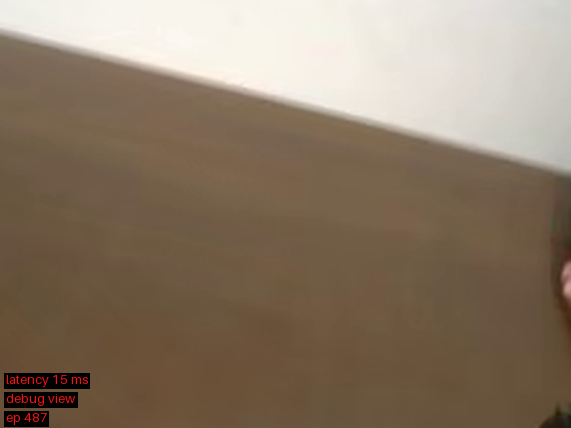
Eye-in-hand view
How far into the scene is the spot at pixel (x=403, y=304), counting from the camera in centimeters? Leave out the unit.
44.5
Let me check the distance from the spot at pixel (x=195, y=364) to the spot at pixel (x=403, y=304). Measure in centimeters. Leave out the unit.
12.9
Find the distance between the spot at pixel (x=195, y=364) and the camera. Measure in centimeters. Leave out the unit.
36.4
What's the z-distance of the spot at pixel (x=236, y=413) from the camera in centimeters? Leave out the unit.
34.5
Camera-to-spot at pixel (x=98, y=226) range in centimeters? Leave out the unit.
43.5
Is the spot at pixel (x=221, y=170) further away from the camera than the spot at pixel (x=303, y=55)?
nope
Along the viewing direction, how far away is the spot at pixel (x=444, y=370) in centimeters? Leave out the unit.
40.7
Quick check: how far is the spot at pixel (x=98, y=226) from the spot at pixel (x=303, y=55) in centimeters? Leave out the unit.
24.1
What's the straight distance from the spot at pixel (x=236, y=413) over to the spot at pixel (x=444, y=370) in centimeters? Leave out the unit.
11.2
